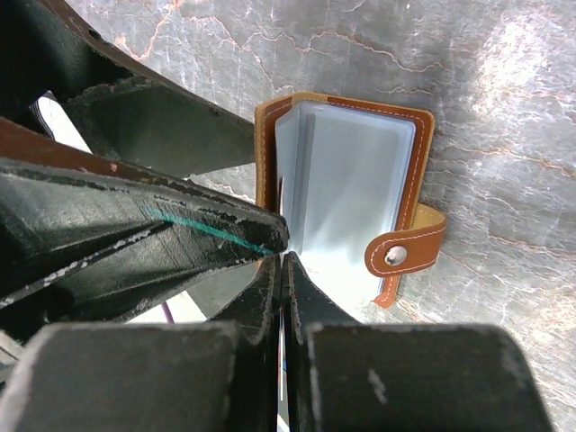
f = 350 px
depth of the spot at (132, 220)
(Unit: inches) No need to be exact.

4 inches

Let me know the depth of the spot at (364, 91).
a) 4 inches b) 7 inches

b

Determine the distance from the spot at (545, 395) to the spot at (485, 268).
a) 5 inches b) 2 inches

b

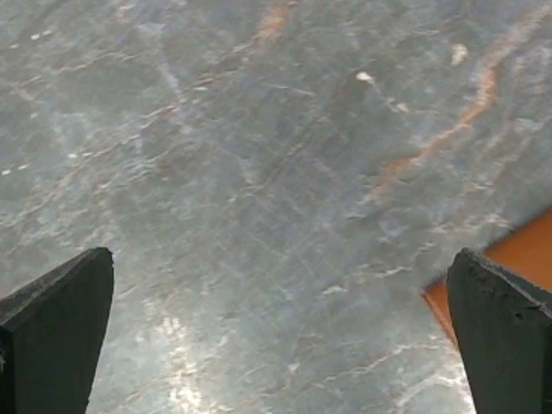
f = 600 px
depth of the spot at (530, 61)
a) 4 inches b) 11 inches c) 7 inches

b

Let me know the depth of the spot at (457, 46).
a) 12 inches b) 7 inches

a

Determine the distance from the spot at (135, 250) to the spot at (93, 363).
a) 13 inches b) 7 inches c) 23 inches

b

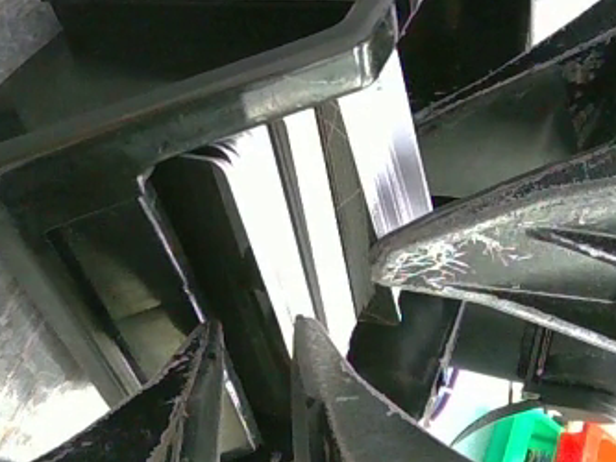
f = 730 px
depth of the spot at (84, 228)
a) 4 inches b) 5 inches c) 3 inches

b

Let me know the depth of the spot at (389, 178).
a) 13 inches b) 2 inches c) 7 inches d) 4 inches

c

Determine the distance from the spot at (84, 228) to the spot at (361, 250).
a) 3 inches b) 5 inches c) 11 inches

a

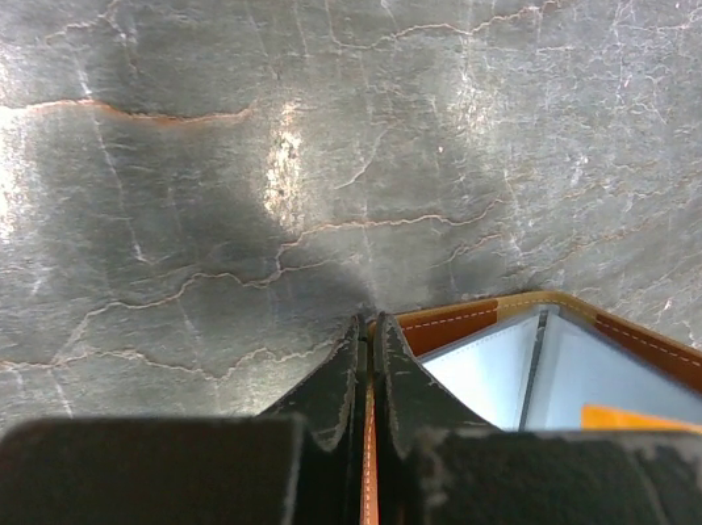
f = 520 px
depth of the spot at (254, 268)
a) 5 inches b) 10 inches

a

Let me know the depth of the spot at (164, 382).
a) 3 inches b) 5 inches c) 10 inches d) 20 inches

b

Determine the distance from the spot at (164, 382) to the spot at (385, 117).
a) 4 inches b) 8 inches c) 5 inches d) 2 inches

a

